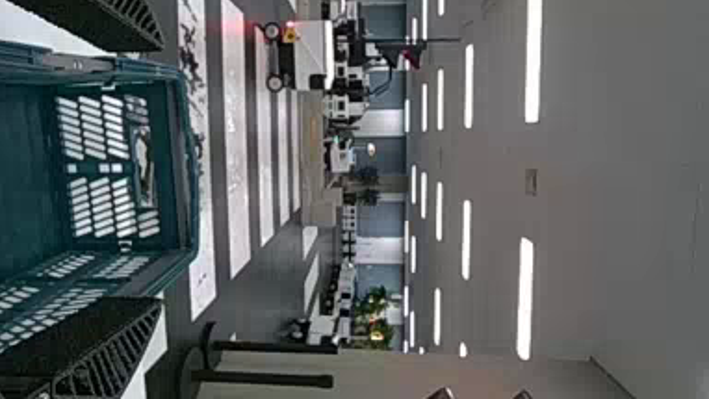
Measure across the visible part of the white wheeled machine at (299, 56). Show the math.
True size ≈ 71.8 cm
Endpoints: (298, 21), (301, 89)
Size in the image = sqrt((301 - 298)^2 + (89 - 21)^2) = 68 px
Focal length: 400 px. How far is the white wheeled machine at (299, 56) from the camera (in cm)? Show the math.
Distance from the camera = focal length * true size / size in the image = 400 * 71.8 / 68 = 422.4 cm
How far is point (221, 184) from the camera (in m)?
3.051
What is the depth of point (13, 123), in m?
0.391
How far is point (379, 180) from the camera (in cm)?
1412.8
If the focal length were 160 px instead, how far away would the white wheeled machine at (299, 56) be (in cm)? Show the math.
Distance from the camera = focal length * true size / size in the image = 160 * 71.8 / 68 = 168.9 cm
